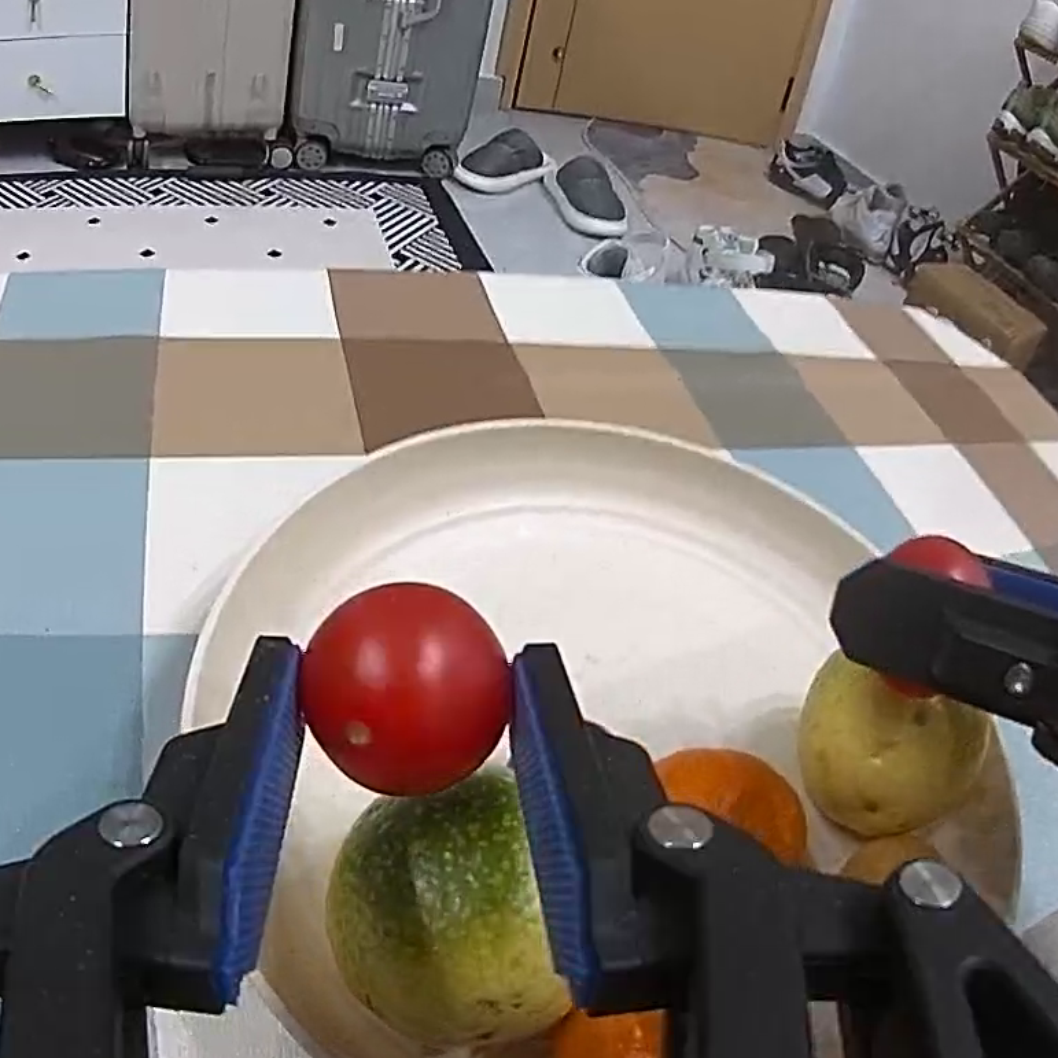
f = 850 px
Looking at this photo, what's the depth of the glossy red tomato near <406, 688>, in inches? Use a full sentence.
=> Measured from the camera, the glossy red tomato near <406, 688> is 4.2 inches away.
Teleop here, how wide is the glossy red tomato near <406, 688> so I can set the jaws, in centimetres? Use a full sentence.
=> From the image, the width of the glossy red tomato near <406, 688> is estimated at 2.9 centimetres.
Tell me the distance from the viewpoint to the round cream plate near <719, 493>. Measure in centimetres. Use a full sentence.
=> Measured from the camera, the round cream plate near <719, 493> is 25.8 centimetres away.
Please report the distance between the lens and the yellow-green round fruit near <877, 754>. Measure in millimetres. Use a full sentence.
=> In this image, the depth of the yellow-green round fruit near <877, 754> is roughly 166 millimetres.
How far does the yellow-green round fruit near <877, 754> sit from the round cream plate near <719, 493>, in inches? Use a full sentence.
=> The yellow-green round fruit near <877, 754> lies at a distance from the round cream plate near <719, 493> of about 4.3 inches.
